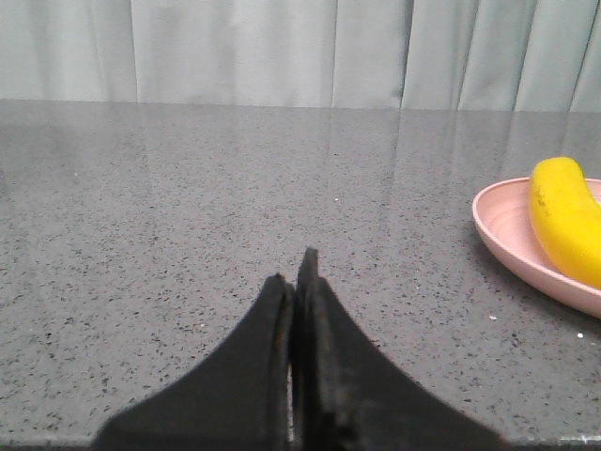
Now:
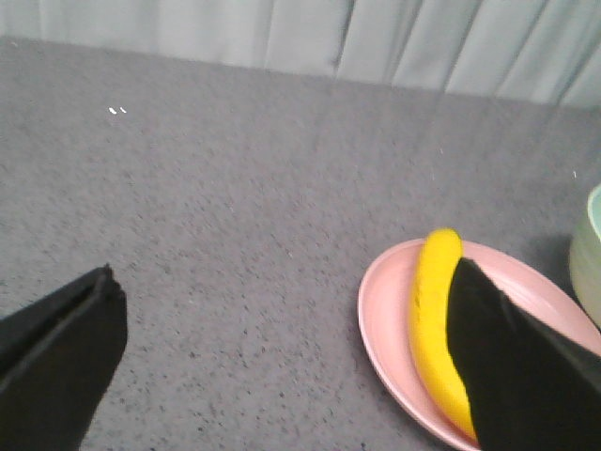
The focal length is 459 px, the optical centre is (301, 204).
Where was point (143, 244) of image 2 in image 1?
[239, 202]
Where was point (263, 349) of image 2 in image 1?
[375, 264]
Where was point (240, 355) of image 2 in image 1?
[352, 268]
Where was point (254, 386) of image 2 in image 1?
[372, 291]
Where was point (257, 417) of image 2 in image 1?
[381, 312]
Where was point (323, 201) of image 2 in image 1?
[412, 174]
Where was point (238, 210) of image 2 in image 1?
[327, 182]
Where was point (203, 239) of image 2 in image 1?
[296, 198]
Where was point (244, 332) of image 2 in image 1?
[352, 253]
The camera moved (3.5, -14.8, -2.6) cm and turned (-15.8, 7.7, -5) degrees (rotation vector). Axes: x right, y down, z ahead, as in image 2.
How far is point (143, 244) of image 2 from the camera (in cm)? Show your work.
In image 1: (239, 202)
Lens distortion: small
Corrected for the turn = (239, 202) rotated by (15.8, -7.7, 5) degrees = (176, 61)
Parallax in y = 61 - 244 = -183 px
Pixels from centre = 61 - 204 = -143 px
Depth = (focal length × move down - pixels from centre × move ahead) / parallax = (459 × (-14.8) - (-143) × (-2.6)) / (-183) = (-6793.2 - 371.8) / (-183) = -7165 / (-183) = 39.2 cm
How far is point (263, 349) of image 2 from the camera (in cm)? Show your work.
In image 1: (375, 264)
Lens distortion: small
Corrected for the turn = (375, 264) rotated by (15.8, -7.7, 5) degrees = (313, 140)
Parallax in y = 140 - 349 = -209 px
Pixels from centre = 140 - 204 = -64 px
Depth = (focal length × move down - pixels from centre × move ahead) / parallax = (459 × (-14.8) - (-64) × (-2.6)) / (-209) = (-6793.2 - 166.4) / (-209) = -6959.6 / (-209) = 33.3 cm
